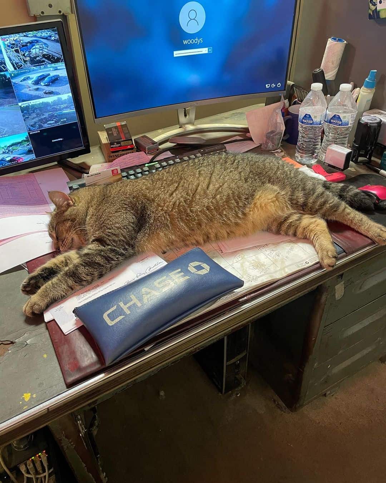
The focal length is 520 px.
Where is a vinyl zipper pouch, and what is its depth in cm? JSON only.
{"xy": [154, 303], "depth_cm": 82.9}
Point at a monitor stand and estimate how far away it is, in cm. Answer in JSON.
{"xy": [196, 128], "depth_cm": 135.8}
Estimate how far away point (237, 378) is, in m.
1.36
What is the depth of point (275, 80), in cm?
131.1
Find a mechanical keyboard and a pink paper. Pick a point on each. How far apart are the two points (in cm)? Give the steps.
Mechanical keyboard: pixel (157, 165), depth ≈ 119.7 cm
Pink paper: pixel (252, 241), depth ≈ 102.5 cm
Gap across the image ≈ 26.5 cm
Depth gap = 119.7 - 102.5 = 17.2 cm
Straight-line distance = sqrt(gap across the image^2 + depth gap^2) = sqrt(26.5^2 + 17.2^2) = 31.6 cm
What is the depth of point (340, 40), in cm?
125.3
